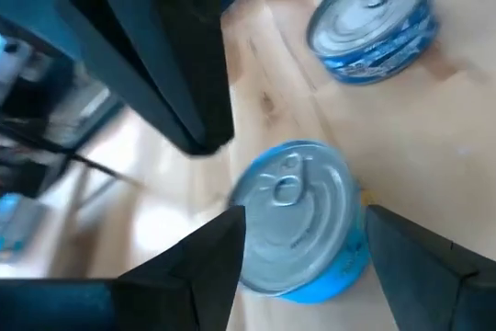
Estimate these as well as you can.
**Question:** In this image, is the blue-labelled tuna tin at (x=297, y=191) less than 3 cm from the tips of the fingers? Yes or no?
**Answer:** Yes

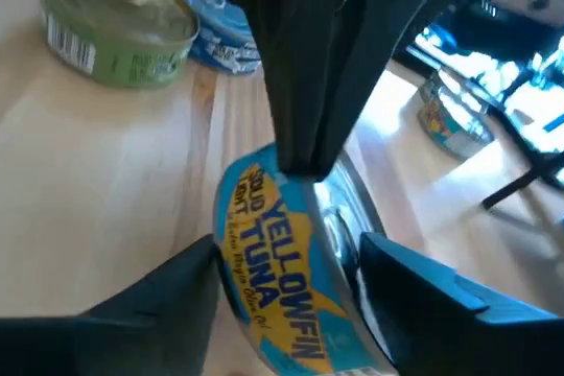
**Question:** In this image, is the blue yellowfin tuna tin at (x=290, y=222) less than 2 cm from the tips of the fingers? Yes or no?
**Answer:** No

